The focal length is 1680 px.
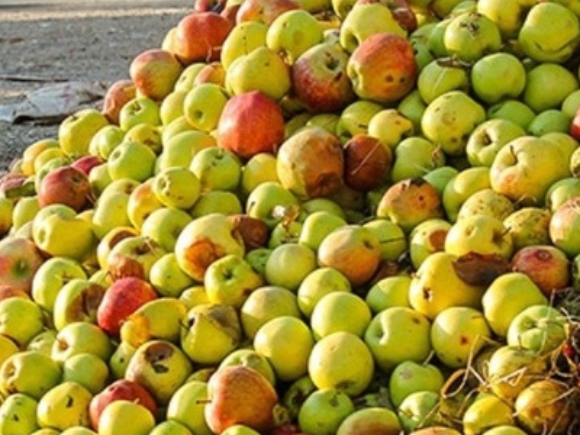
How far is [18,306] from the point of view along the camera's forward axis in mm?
3138

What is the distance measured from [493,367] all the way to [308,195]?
2.20 feet

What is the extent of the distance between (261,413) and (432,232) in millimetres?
493

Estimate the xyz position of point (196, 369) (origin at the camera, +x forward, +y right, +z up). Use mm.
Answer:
(2941, -163, -264)

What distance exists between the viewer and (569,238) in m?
2.91

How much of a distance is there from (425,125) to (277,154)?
29 centimetres

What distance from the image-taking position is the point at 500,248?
2.92m

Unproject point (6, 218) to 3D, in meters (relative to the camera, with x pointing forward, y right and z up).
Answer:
(3.70, -0.63, 0.00)

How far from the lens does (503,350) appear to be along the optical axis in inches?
106

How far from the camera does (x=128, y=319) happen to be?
297cm

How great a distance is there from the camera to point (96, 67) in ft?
43.8

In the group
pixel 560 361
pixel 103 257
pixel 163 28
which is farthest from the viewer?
pixel 163 28

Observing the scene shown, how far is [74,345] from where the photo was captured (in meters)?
2.98

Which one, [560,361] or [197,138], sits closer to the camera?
[560,361]

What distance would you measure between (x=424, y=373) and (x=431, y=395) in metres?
0.06

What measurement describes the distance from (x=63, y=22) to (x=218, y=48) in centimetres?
1561

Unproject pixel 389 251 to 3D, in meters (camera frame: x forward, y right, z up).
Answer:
(3.05, 0.17, -0.06)

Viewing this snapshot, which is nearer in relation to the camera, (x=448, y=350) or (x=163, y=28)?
(x=448, y=350)

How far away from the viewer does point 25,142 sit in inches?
363

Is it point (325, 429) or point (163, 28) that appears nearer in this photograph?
point (325, 429)

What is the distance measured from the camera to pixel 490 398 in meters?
2.67

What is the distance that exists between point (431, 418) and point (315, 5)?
1.33m

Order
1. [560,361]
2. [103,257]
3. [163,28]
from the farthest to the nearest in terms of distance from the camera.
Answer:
[163,28] > [103,257] > [560,361]
